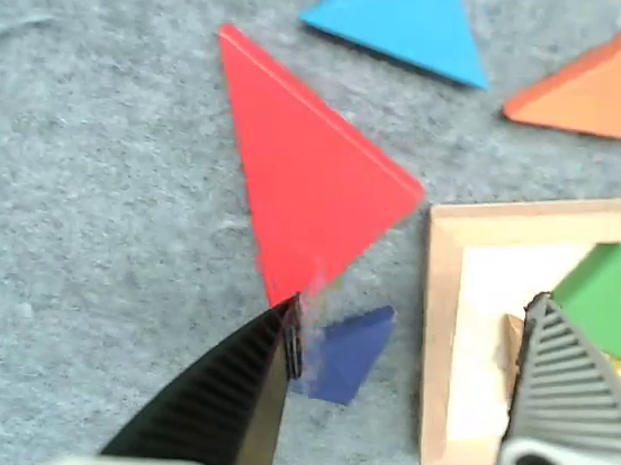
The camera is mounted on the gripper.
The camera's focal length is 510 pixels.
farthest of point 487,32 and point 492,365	point 492,365
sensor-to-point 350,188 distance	5.5 in
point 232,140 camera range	5.7 in
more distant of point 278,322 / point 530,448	point 278,322
